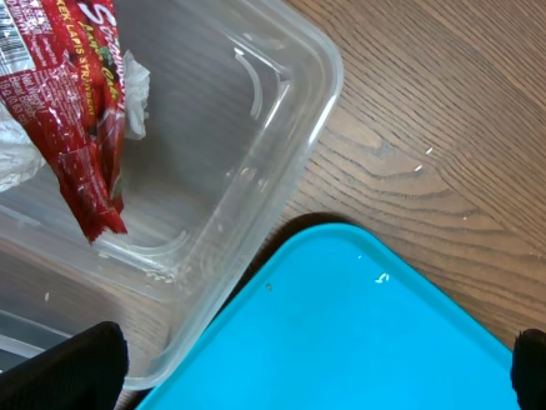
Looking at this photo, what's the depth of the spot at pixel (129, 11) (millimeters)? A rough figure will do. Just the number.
250
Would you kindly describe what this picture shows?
A clear plastic container holding a crumpled red wrapper and some white material sits beside a bright blue tray on a brown wooden surface, with black gripper tips at the edges.
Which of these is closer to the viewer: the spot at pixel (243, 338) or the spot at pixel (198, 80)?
spot at pixel (198, 80)
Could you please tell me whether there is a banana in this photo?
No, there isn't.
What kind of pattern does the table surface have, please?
Wood grain
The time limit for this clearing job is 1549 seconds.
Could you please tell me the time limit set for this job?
1549 seconds
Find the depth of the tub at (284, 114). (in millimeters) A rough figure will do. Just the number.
274
